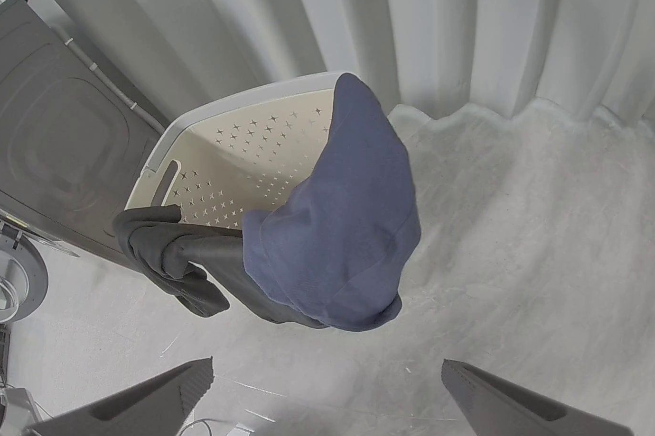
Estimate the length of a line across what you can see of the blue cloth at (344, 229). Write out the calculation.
Physical size ≈ 16.9 cm
Endpoints: (291, 307), (403, 145)
Size in the image = √((403 − 291)² + (307 − 145)²) = 197 px
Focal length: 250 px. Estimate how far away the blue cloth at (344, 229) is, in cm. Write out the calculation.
Depth = focal length × physical size ÷ size in the image = 250 × 16.9 ÷ 197 = 21.4 cm
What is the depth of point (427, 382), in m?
0.417
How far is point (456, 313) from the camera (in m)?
0.452
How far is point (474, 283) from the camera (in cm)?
46.2
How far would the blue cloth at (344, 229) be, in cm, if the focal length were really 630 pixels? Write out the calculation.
Depth = focal length × physical size ÷ size in the image = 630 × 16.9 ÷ 197 = 54.0 cm
